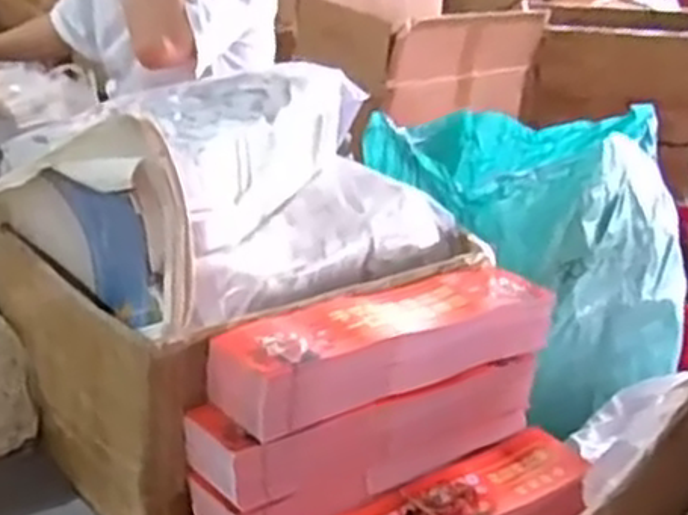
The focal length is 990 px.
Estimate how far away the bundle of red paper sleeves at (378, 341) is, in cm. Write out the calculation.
Edges: (207, 396), (552, 299)
Real size: about 31.2 cm
Size in the image = sqrt((552 - 207)^2 + (396 - 299)^2) = 358 px
Depth = focal length * real size / size in the image = 990 * 31.2 / 358 = 86.3 cm
